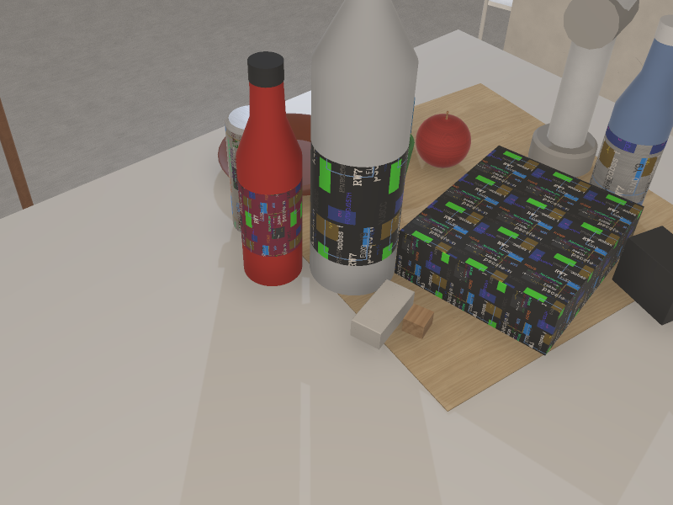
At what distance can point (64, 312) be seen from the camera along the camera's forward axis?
2.299 feet

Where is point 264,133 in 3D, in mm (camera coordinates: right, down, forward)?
(-62, -102, 629)

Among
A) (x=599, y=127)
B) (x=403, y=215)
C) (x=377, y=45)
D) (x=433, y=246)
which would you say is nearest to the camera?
(x=377, y=45)

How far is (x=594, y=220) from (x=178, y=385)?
0.431 metres

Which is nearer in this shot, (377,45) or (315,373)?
(377,45)

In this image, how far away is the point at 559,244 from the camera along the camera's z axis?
0.705m

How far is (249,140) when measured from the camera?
63.8cm

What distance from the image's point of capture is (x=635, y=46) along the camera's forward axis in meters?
1.132

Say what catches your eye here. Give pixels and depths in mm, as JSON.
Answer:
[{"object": "bottle", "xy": [269, 178], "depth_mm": 647}]

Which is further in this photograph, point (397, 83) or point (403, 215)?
point (403, 215)

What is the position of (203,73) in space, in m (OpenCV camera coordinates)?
(-0.468, -0.627, 2.582)

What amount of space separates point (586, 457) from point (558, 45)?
834mm

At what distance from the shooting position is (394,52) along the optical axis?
57.2 cm

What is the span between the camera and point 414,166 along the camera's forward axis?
2.934 feet

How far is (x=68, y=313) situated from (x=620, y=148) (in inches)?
22.43

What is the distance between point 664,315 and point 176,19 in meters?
2.575

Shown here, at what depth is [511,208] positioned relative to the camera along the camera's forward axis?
2.443ft

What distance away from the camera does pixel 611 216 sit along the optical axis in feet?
2.427
